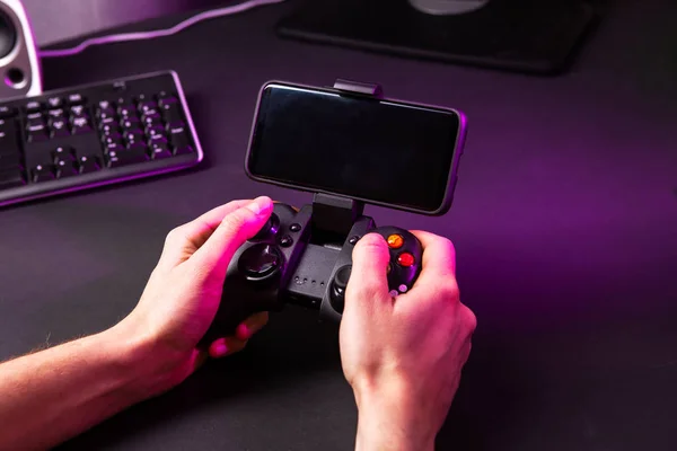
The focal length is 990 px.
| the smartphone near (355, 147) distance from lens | 0.735 metres. |
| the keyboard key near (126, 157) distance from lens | 0.853 metres. |
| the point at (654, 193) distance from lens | 0.817 metres. |
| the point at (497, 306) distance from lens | 0.745 metres. |
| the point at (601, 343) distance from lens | 0.714 metres. |
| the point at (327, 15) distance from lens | 1.050 metres. |
